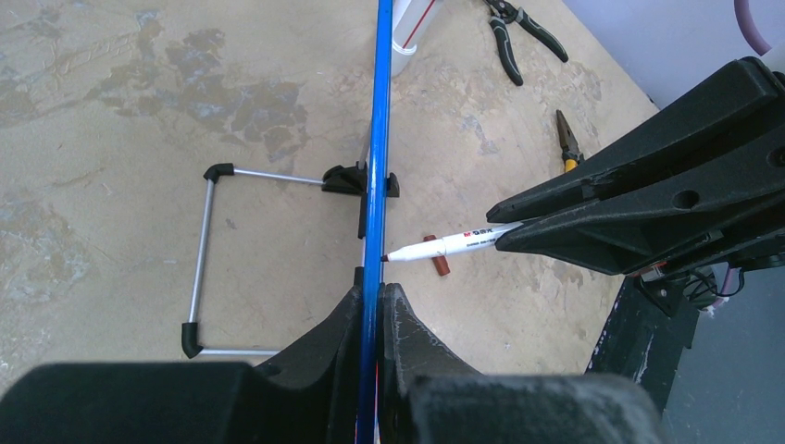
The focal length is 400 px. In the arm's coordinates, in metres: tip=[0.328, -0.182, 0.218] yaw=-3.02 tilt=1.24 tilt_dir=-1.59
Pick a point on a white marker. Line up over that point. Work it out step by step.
White marker: at (475, 240)
Spot straight below the gripper: (297, 338)
Gap right in the picture: about 0.061 m
Gap up in the picture: about 0.035 m
Picture right, in the arm's axes = (cos(yaw), sin(yaw)) = (cos(-3.02), sin(-3.02)) = (-0.993, -0.121)
Picture up, in the arm's axes = (-sin(yaw), cos(yaw)) = (0.121, -0.993)
Move = gap right * picture right + gap up * picture up = 0.061 * (-0.993, -0.121) + 0.035 * (0.121, -0.993) = (-0.056, -0.042) m
Target = tip + move = (0.328, -0.182) + (-0.056, -0.042) = (0.272, -0.224) m
Length of the move = sqrt((-0.056)^2 + (-0.042)^2) = 0.070 m
Lined up already (within 0.02 m)? 0.070 >= 0.02, so no
